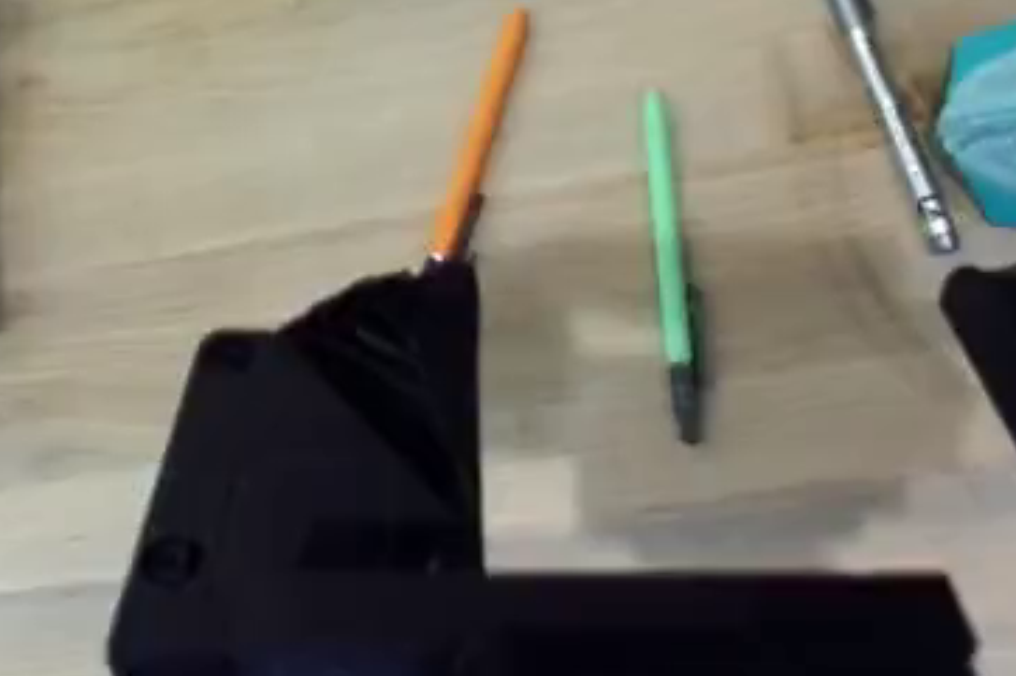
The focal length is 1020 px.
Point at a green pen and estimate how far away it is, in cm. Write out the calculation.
Pixel: (655, 122)
Endpoints: (657, 90), (691, 445)
Span in the image = sqrt((691 - 657)^2 + (445 - 90)^2) = 357 px
True span: about 14.6 cm
Depth = focal length * true span / span in the image = 1020 * 14.6 / 357 = 41.7 cm
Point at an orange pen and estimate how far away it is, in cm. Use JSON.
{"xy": [456, 214], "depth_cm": 43.5}
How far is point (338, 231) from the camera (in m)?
0.450
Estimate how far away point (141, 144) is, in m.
0.470
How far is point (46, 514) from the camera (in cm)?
45.8
